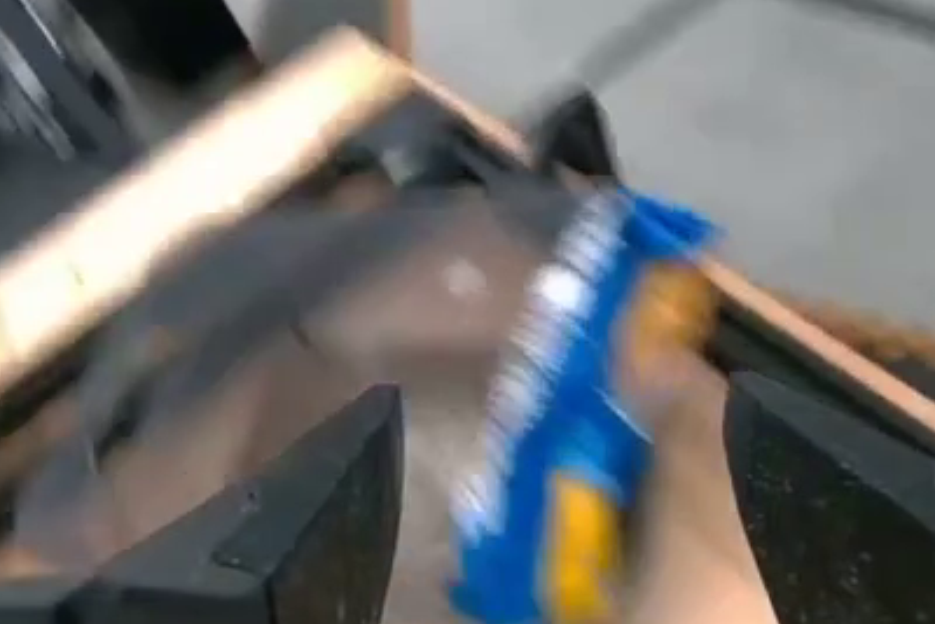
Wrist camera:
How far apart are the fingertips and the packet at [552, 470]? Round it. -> 0.06 m
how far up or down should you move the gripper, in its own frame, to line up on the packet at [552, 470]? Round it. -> 0.04 m down
